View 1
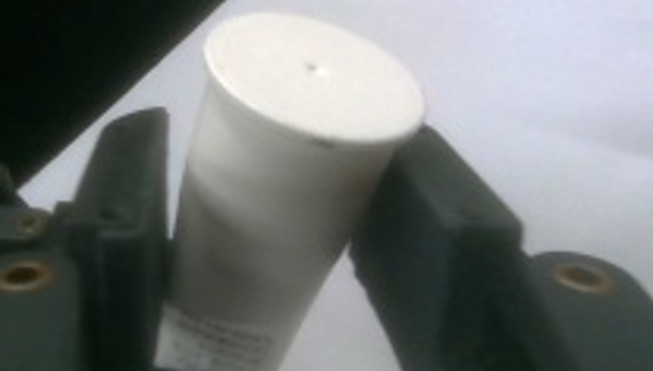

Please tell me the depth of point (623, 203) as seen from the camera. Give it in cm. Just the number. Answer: 25.3
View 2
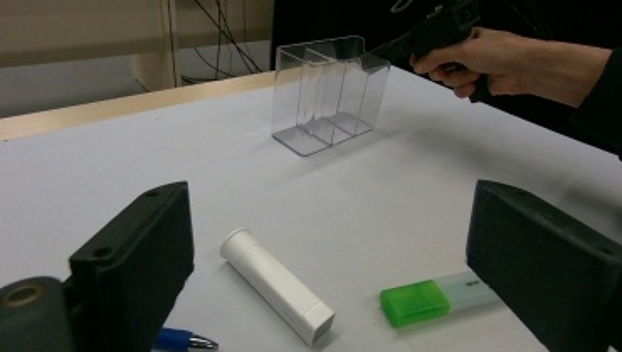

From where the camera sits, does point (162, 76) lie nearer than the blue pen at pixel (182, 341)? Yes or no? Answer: no
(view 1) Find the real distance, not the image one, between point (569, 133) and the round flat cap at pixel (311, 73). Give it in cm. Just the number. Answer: 22.2
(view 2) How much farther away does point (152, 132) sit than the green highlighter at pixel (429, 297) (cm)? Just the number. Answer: 15.6
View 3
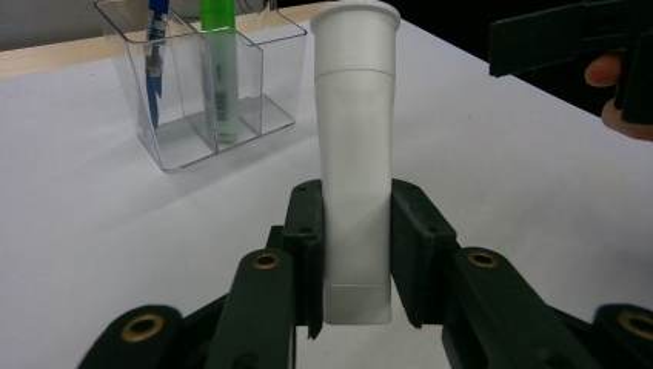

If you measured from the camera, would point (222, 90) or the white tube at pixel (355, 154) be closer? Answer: white tube at pixel (355, 154)
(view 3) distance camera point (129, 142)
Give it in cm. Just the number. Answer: 26.7
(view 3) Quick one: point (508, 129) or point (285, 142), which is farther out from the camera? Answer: point (508, 129)
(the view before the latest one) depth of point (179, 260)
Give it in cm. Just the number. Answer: 8.6
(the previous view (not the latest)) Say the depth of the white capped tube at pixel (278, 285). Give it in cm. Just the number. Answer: 22.8
